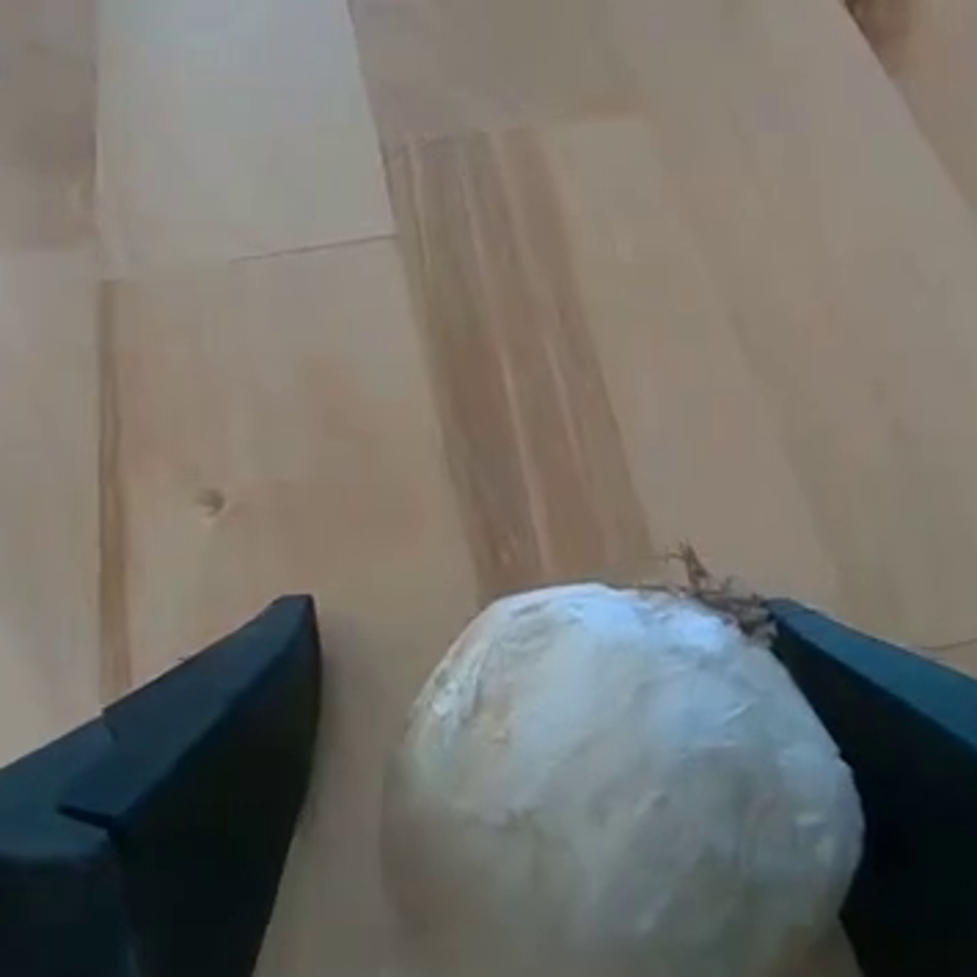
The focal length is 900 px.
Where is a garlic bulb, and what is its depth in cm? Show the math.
Position in the image: (623, 821)
Opposite edges: (386, 787), (851, 787)
Span in the image = 851 - 386 = 465 px
Physical span ≈ 4.2 cm
Distance = focal length × physical span / span in the image = 900 × 4.2 / 465 = 8.1 cm
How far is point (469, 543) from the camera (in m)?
0.11
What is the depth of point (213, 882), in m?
0.07
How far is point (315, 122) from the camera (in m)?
0.14
